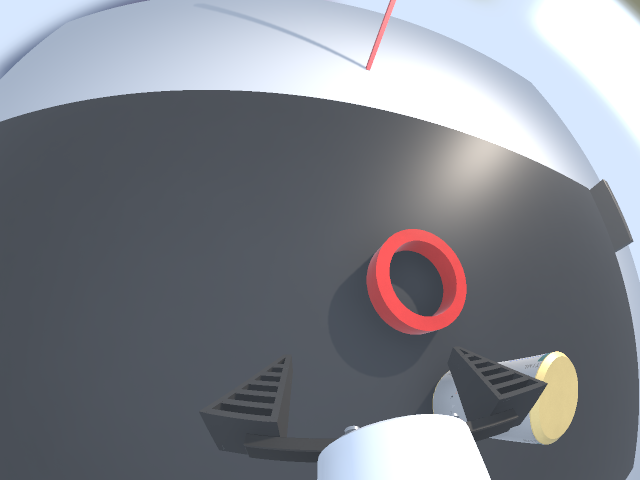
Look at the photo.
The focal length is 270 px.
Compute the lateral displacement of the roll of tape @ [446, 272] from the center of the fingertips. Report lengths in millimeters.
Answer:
right by 103 mm
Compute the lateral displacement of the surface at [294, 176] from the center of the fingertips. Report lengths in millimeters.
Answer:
left by 58 mm
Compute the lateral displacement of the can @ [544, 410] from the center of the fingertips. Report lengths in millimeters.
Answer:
right by 109 mm
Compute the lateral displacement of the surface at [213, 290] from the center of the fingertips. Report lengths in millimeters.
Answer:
left by 121 mm
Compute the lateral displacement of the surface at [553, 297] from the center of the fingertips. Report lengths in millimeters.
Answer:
right by 325 mm
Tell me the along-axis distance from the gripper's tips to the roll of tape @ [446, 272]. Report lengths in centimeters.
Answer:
13.8 cm
